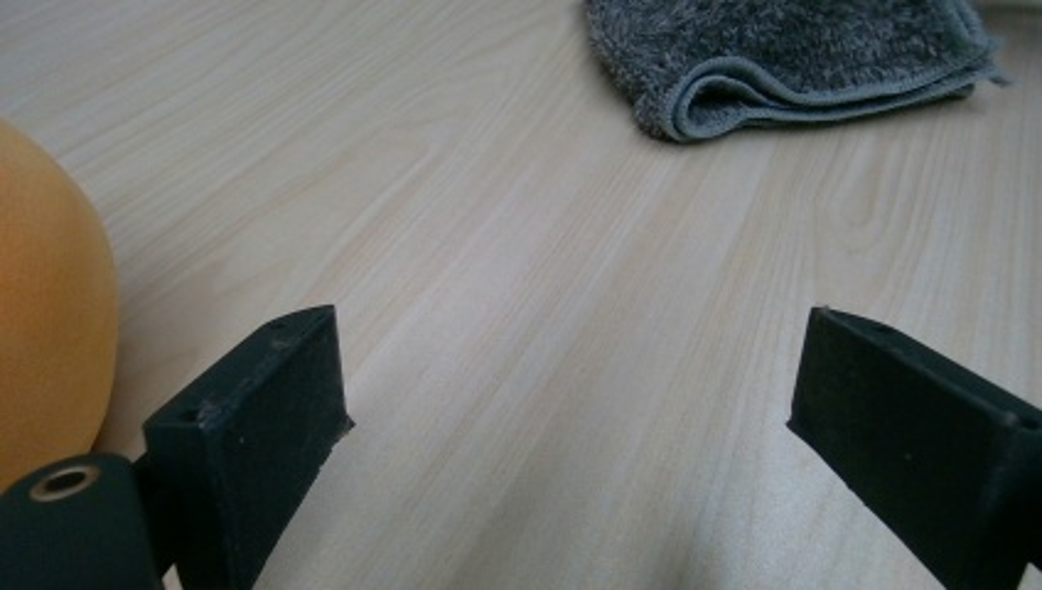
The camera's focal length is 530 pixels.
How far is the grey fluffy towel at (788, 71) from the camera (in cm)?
20.6
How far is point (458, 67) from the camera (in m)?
0.258
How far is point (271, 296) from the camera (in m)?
0.176
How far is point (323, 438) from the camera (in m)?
0.086
